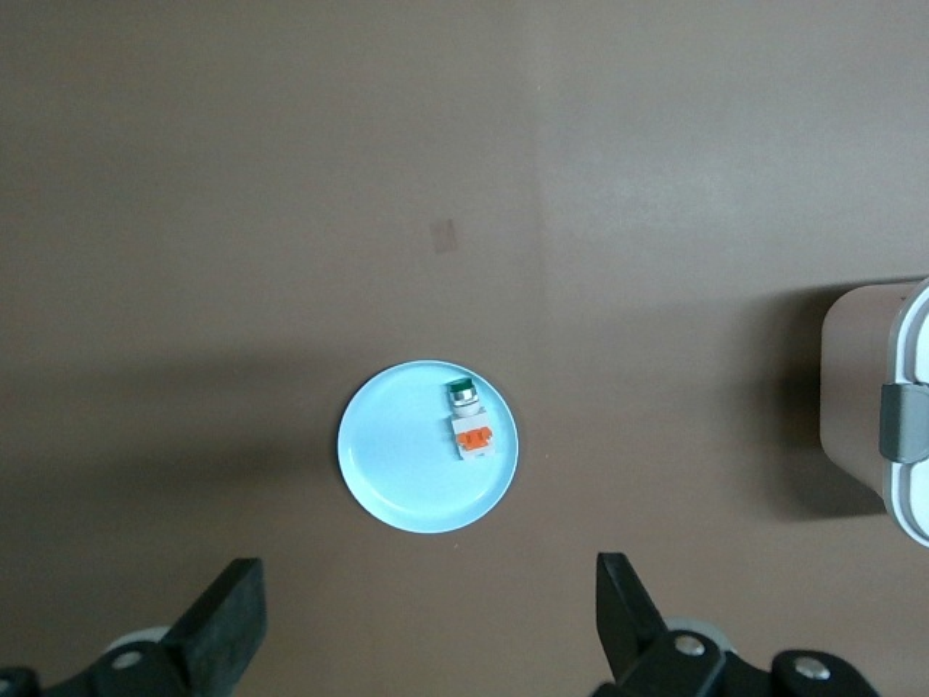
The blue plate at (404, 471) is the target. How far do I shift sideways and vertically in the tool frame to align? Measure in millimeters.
59 mm to the left, then 97 mm down.

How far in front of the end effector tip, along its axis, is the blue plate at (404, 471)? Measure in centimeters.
Approximately 42.0 cm.

